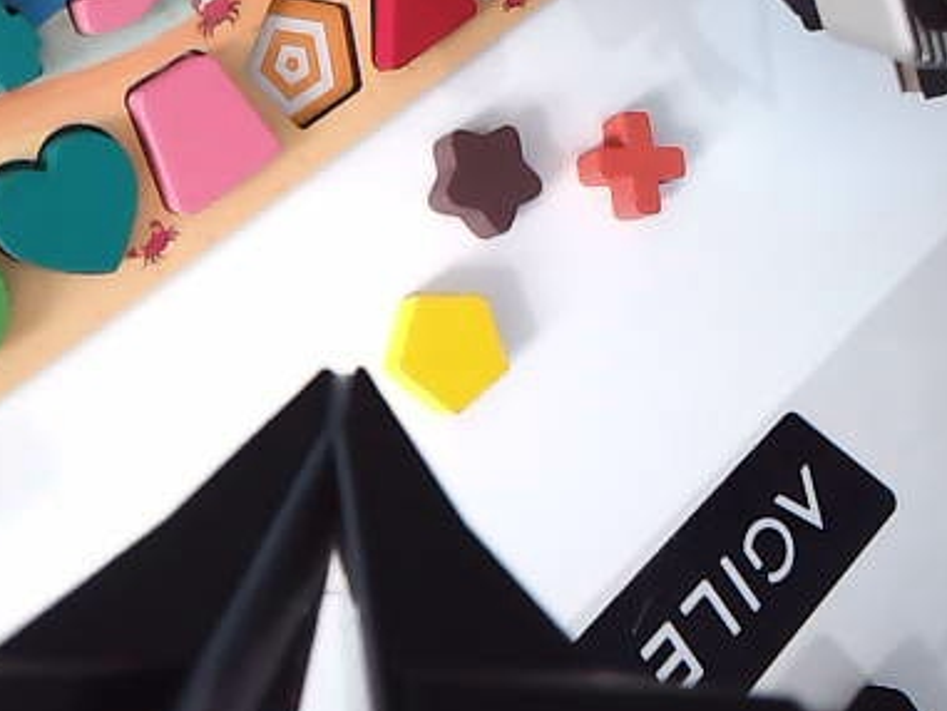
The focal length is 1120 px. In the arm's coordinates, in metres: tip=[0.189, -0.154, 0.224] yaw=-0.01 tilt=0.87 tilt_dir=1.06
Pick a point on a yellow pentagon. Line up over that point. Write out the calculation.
Yellow pentagon: at (443, 354)
Going straight down, the gripper lands at: (87, 483)
Error right in the image ≈ 0.094 m
Error up in the image ≈ 0.036 m
Image right, in the arm's axes = (cos(yaw), sin(yaw)) = (cos(-0.01), sin(-0.01)) = (1.000, -0.010)
Image up, in the arm's axes = (-sin(yaw), cos(yaw)) = (0.010, 1.000)
Move = error right * image right + error up * image up = 0.094 * (1.000, -0.010) + 0.036 * (0.010, 1.000) = (0.094, 0.035) m
Goal = tip + move = (0.189, -0.154) + (0.094, 0.035) = (0.283, -0.119) m
Distance to move = sqrt(0.094^2 + 0.035^2) = 0.100 m
Lined up before the move (within 0.02 m)? 0.100 >= 0.02, so no
